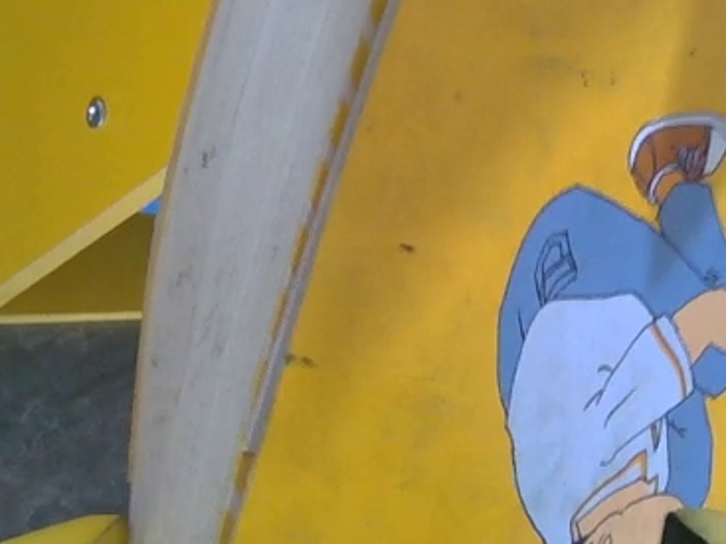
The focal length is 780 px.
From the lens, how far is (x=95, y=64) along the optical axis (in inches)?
11.56

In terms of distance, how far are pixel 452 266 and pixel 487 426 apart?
2.0cm

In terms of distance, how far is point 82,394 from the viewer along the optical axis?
0.401 m

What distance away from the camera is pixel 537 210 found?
9.1 cm

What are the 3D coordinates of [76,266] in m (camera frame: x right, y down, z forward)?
(-0.149, -0.003, 0.412)

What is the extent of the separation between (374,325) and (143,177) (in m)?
0.213

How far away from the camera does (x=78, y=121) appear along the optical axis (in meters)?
0.301

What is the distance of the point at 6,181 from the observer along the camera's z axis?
0.333 m

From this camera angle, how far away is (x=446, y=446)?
87mm

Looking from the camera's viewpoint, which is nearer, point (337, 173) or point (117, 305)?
point (337, 173)

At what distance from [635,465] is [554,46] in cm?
5.8

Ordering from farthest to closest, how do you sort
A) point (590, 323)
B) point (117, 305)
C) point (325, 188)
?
point (117, 305) → point (590, 323) → point (325, 188)

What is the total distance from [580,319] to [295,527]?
0.142ft

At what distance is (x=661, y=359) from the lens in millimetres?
107

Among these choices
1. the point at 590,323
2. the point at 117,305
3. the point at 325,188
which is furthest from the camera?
the point at 117,305

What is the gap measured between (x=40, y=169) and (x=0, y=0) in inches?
3.28

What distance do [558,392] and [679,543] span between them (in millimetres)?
24

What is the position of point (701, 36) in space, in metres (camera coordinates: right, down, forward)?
(0.048, -0.033, 0.106)

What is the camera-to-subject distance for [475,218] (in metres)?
0.086

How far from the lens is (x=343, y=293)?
78 mm

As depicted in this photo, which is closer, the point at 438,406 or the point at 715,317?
the point at 438,406

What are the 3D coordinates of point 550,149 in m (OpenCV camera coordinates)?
(0.022, -0.015, 0.091)

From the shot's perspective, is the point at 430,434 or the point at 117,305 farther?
the point at 117,305
